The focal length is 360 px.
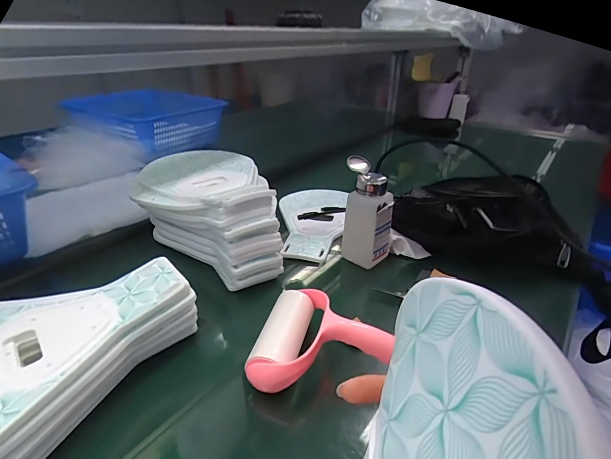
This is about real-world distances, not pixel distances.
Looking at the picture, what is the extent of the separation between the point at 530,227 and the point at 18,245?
0.711 metres

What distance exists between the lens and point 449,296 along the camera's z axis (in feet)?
0.451

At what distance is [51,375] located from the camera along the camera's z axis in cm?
28.0

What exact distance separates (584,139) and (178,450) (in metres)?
2.459

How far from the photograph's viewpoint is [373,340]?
0.338m

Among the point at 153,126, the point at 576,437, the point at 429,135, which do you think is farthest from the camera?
the point at 429,135

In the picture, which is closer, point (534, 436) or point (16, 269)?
point (534, 436)

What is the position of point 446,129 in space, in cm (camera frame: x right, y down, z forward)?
(47.7, -33.8, 122.2)

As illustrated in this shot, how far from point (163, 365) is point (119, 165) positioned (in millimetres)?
597

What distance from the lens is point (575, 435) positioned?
0.077 metres

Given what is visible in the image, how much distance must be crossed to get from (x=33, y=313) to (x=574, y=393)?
41.9 centimetres

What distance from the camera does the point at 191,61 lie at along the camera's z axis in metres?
0.400

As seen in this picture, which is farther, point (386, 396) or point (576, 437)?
point (386, 396)

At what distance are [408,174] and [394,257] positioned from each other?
1.022 m

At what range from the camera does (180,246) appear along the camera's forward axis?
542 millimetres

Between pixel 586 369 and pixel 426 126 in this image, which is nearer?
pixel 586 369

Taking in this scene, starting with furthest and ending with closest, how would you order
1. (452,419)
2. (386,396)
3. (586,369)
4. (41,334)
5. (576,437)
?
1. (586,369)
2. (41,334)
3. (386,396)
4. (452,419)
5. (576,437)

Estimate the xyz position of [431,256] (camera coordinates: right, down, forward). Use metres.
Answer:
(0.192, 0.041, 0.546)

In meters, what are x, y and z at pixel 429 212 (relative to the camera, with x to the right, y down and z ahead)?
(0.185, -0.026, 0.535)

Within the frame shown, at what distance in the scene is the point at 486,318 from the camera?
0.115 m

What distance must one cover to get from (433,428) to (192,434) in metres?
0.977

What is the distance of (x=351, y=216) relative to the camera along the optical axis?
19.44 inches

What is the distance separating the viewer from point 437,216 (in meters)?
0.531
